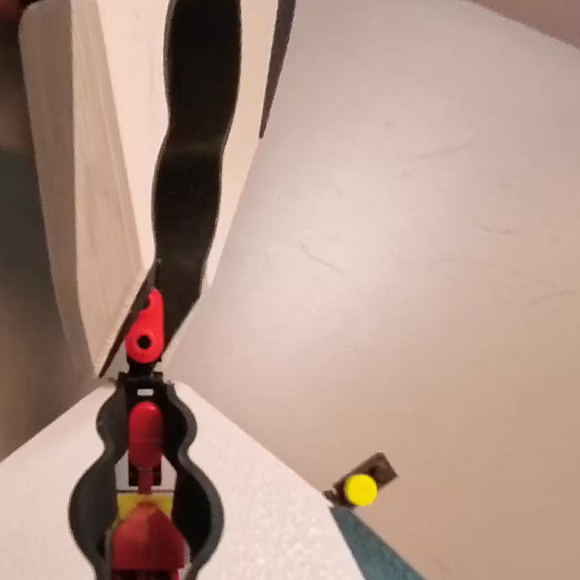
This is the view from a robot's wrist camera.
the spot at (474,334) camera depth	232 mm
viewer distance to the spot at (276,347)	197 mm
the spot at (336,215) minus the spot at (144,467) depth	105 mm
camera distance the spot at (264,249) minus the spot at (2,502)	131 mm
Euclidean the spot at (474,334)–the spot at (2,502)	185 mm
